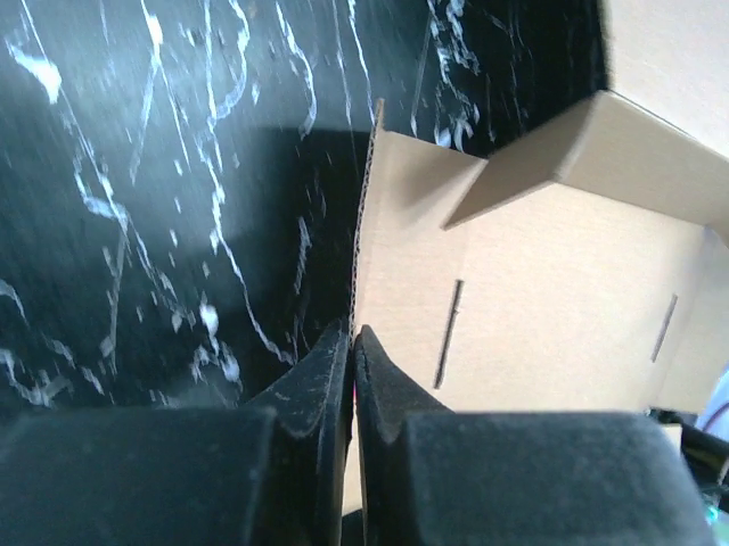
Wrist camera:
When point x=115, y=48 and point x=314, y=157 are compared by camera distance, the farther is point x=314, y=157.
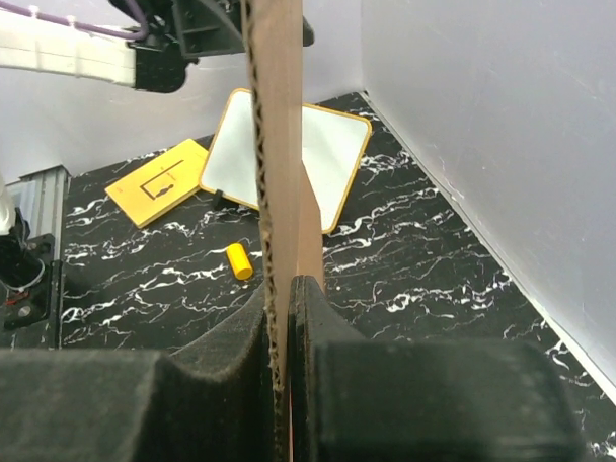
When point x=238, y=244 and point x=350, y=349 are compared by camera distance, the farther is point x=238, y=244.
